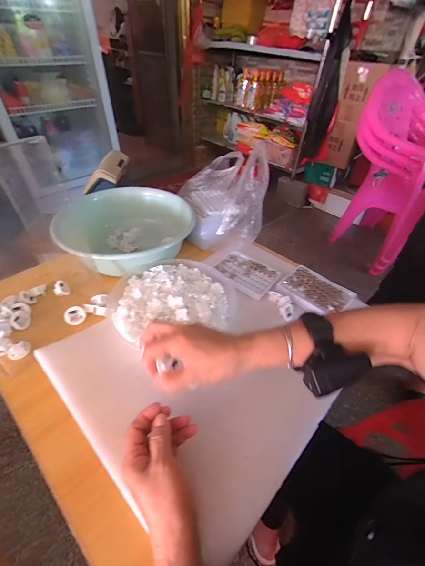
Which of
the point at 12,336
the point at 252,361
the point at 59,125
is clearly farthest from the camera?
the point at 59,125

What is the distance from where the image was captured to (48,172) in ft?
5.251

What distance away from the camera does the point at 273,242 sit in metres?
2.196

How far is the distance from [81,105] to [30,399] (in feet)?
5.790

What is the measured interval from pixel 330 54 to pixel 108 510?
8.112 ft

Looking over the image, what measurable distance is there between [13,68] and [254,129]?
170.6 centimetres

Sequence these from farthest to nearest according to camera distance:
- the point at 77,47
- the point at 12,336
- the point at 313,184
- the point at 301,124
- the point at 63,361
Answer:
1. the point at 313,184
2. the point at 301,124
3. the point at 77,47
4. the point at 12,336
5. the point at 63,361

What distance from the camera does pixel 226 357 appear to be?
0.300 meters

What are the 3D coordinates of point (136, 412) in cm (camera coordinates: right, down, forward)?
(-10.6, 17.9, 37.2)

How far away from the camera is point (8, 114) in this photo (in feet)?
4.348

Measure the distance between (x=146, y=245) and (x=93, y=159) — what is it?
174.2 centimetres

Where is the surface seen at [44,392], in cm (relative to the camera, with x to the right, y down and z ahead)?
(-25.3, 16.5, 40.4)

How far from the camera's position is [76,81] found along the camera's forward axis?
1.544 meters

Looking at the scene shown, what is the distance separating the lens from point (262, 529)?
755 mm

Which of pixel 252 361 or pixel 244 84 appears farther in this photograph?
pixel 244 84

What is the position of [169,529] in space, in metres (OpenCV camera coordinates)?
(-0.040, 0.229, 0.249)

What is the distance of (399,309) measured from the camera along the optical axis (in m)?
0.333

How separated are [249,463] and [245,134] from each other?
2568 mm

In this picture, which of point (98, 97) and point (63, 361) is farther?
point (98, 97)

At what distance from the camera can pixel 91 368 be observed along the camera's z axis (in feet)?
1.297

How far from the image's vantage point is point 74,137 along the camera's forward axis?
1.902m

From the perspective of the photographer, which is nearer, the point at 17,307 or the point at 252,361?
the point at 252,361

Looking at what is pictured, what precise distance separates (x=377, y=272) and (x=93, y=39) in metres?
2.077
